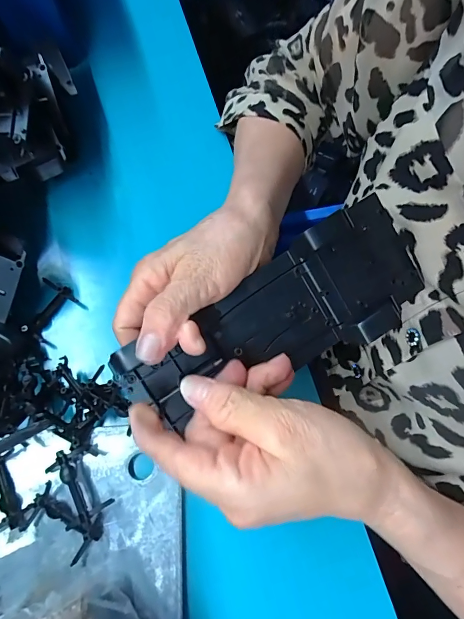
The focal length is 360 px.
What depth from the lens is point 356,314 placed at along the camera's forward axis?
0.764 ft

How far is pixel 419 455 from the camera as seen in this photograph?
26.0cm

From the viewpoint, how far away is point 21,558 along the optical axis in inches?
9.51

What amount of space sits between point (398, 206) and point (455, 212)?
32 millimetres

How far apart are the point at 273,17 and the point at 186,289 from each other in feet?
3.692

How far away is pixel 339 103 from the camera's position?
0.286 metres

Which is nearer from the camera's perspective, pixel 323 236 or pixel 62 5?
pixel 323 236

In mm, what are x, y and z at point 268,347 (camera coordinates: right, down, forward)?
(23, 24, 231)

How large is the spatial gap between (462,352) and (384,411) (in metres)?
0.090

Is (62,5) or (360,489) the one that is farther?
(62,5)

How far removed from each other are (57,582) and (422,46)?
40.8 centimetres

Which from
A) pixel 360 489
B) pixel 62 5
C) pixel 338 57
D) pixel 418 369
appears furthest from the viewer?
pixel 62 5

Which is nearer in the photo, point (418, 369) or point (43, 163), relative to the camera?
point (418, 369)

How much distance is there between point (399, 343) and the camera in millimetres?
255

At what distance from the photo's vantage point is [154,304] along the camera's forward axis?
19.4cm

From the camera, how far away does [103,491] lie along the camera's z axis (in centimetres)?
25.4

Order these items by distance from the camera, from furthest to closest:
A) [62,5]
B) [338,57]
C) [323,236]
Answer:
1. [62,5]
2. [338,57]
3. [323,236]

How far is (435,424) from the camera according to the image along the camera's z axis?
0.247 meters

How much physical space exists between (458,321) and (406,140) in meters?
0.114

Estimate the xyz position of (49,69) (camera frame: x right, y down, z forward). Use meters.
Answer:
(-0.162, -0.214, 0.325)

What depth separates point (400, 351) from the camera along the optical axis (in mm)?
254

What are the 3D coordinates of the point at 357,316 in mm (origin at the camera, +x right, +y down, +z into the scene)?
(80, 5, 233)

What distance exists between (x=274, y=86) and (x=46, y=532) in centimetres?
37.1
